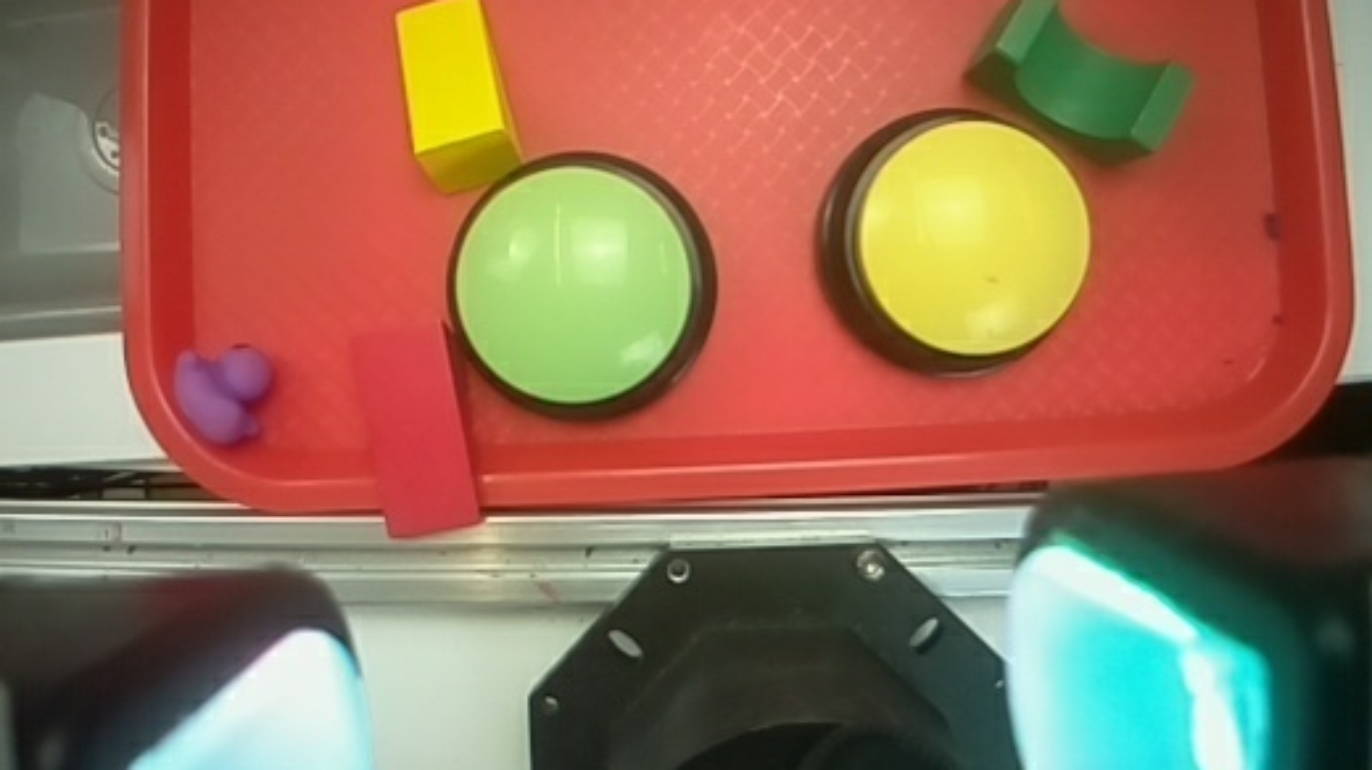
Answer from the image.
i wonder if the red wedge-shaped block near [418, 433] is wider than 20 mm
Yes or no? Yes.
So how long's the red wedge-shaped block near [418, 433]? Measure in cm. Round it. 6 cm.
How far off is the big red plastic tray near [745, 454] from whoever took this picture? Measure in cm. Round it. 29 cm.
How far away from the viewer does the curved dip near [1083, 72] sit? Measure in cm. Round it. 28 cm.
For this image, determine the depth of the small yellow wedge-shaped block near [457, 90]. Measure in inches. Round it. 11 in.
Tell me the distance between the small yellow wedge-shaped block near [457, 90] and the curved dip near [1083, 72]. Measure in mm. 201 mm.
